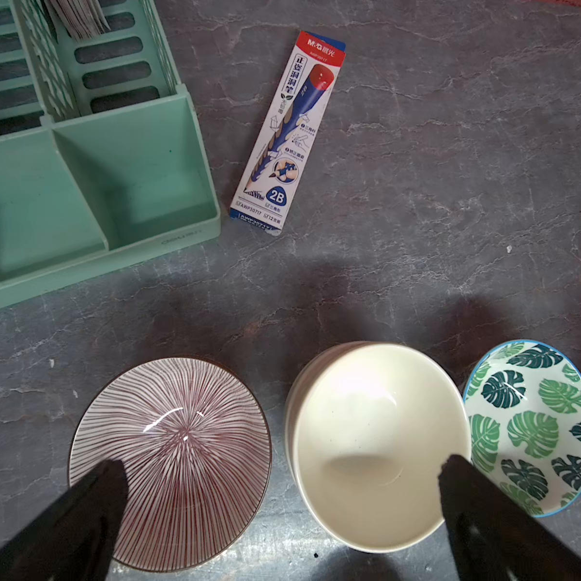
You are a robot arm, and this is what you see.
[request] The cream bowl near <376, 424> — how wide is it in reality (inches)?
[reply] My estimate is 4.6 inches.
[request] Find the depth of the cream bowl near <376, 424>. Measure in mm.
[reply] Estimated at 248 millimetres.
